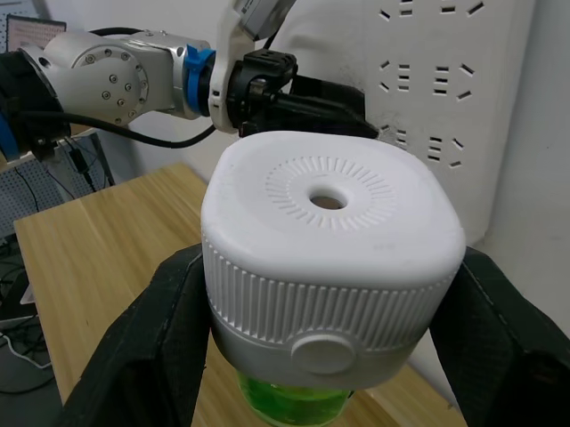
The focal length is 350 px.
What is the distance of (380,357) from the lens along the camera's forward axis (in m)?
0.073

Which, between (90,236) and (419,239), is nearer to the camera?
(419,239)

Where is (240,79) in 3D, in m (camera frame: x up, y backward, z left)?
(0.093, -0.242, 0.031)

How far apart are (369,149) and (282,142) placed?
2.4 cm

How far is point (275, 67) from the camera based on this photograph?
0.774ft

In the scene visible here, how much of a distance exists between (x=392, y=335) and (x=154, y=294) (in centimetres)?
4.8

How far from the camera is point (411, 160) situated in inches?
3.70

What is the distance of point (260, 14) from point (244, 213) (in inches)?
8.08

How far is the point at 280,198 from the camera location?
7.5 cm

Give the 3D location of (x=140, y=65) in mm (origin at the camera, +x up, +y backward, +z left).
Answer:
(104, -243, 102)

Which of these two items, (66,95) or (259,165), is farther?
(66,95)

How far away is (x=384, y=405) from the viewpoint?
0.352 m

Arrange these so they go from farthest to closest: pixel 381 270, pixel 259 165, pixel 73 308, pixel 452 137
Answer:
pixel 73 308 > pixel 452 137 > pixel 259 165 > pixel 381 270

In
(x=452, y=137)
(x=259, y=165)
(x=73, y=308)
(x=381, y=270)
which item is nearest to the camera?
(x=381, y=270)

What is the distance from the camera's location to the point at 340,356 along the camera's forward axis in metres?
0.070

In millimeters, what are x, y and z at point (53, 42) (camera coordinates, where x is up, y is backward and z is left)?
(114, -229, 154)

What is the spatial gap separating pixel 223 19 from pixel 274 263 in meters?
0.219

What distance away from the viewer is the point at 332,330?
2.61 inches

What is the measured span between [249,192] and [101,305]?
443 millimetres

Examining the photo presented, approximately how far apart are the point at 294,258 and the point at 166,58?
0.247m

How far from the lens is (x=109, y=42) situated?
232 millimetres

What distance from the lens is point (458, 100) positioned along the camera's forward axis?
19.5 cm

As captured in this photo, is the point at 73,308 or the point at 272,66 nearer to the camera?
the point at 272,66
